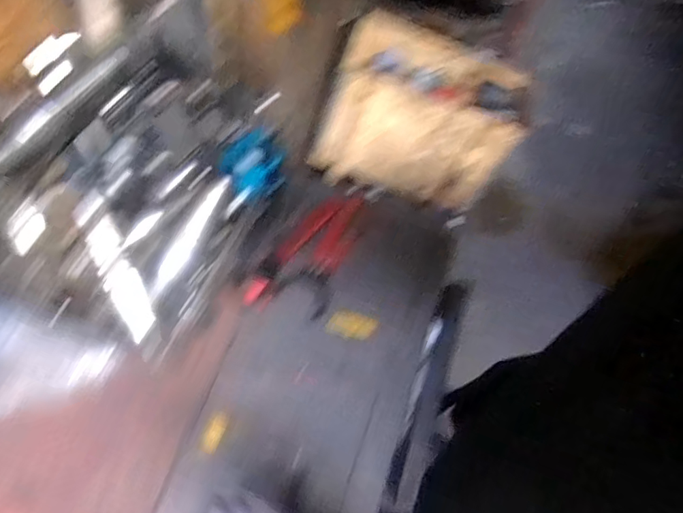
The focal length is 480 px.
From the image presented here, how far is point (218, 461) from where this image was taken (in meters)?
0.541

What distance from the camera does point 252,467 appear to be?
55.0cm

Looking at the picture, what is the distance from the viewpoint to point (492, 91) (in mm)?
1361

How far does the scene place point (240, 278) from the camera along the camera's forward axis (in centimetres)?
61.7

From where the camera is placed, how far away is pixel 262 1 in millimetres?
524

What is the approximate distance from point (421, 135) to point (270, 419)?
959 mm

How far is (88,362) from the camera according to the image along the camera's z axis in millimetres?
544

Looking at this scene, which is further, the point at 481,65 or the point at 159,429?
the point at 481,65

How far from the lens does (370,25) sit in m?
1.301

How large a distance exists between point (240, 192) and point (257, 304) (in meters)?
0.148

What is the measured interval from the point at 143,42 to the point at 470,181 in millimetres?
1006

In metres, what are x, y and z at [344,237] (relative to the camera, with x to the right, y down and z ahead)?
(0.004, -0.027, 0.680)

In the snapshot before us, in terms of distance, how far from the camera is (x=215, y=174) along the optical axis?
0.562 metres

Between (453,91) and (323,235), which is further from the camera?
(453,91)

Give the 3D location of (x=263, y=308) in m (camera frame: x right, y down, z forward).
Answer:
(-0.103, 0.068, 0.624)

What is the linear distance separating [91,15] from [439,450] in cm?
71.4

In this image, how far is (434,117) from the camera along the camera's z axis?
1.289 m

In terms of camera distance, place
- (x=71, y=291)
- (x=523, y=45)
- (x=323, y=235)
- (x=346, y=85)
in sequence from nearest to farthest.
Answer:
(x=71, y=291)
(x=323, y=235)
(x=346, y=85)
(x=523, y=45)

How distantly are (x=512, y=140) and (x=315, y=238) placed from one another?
2.764 feet

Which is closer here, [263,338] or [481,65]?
[263,338]

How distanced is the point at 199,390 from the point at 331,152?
0.971m

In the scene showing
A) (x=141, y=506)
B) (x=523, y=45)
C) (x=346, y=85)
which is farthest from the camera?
(x=523, y=45)

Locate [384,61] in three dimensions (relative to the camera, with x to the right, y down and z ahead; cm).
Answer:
(11.4, -53.1, 134.0)
